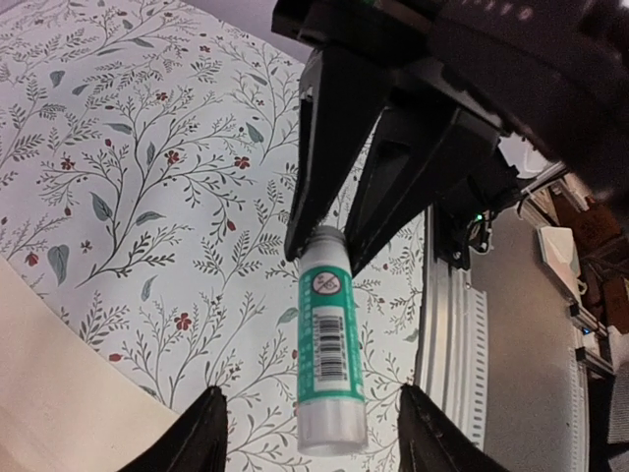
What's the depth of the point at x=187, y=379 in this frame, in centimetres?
22.8 centimetres
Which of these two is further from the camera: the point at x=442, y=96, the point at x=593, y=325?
the point at x=593, y=325
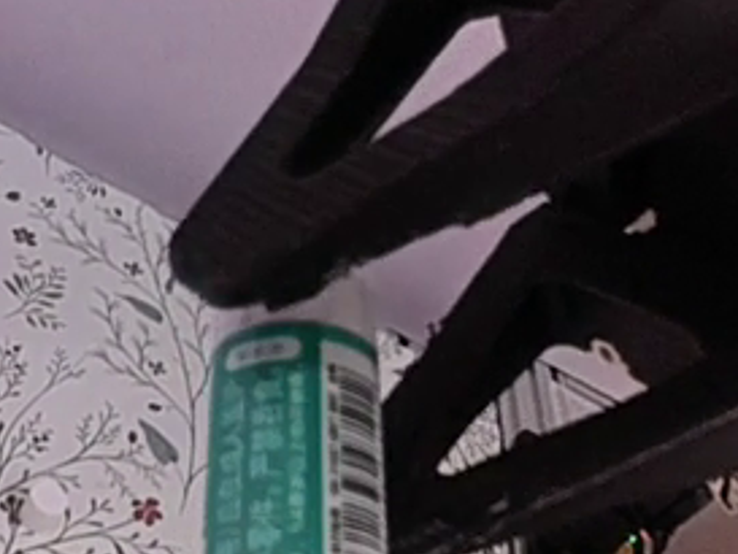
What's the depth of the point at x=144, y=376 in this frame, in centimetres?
54.6 centimetres
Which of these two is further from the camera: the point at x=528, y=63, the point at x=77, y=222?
the point at x=77, y=222
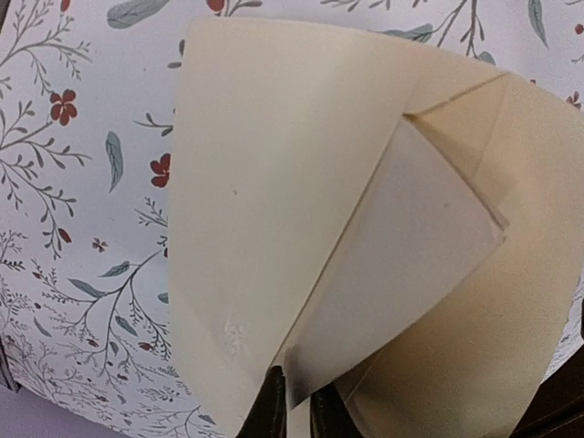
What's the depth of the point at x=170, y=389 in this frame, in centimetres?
24.8 centimetres
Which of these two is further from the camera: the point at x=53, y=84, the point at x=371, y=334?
the point at x=53, y=84
